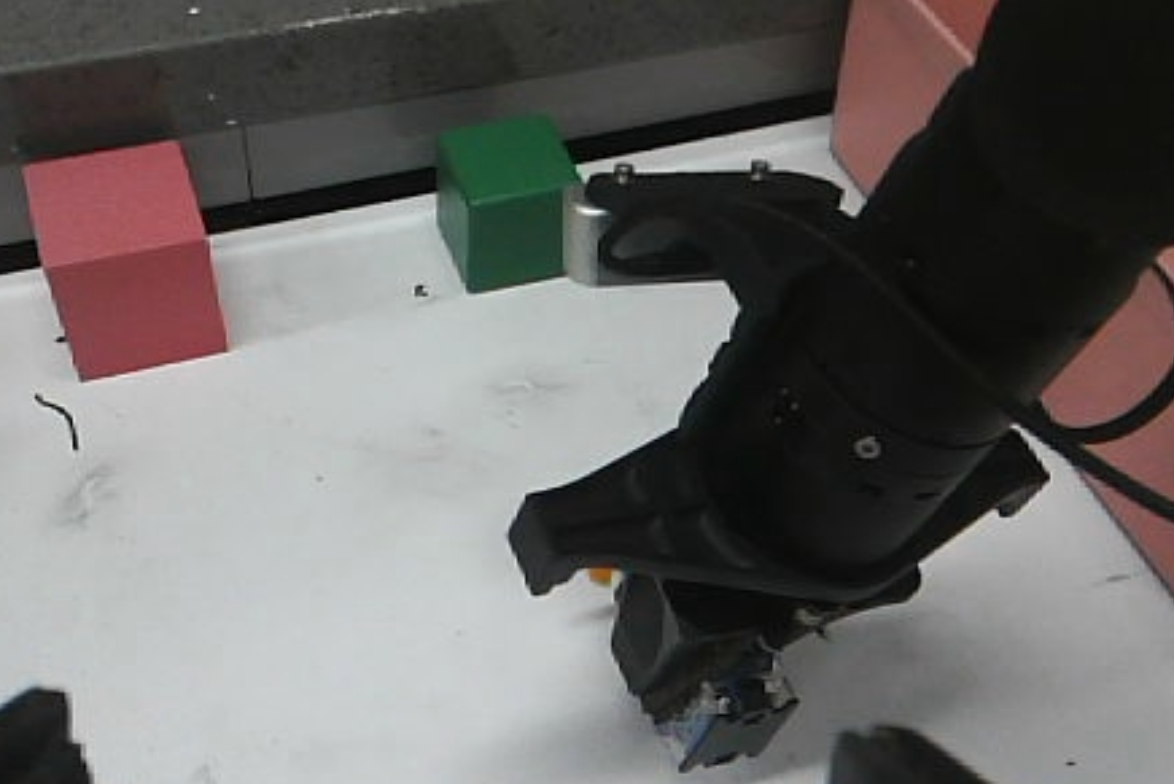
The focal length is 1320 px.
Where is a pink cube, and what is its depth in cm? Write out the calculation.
Pixel: (119, 227)
Edges: (104, 152), (147, 366)
Apparent size = √((147 - 104)² + (366 - 152)²) = 218 px
Physical size ≈ 8.1 cm
Depth = focal length · physical size / apparent size = 1320 · 8.1 / 218 = 49.0 cm
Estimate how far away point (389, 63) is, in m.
0.526
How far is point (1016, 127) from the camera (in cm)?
23.1
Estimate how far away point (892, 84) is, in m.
0.541
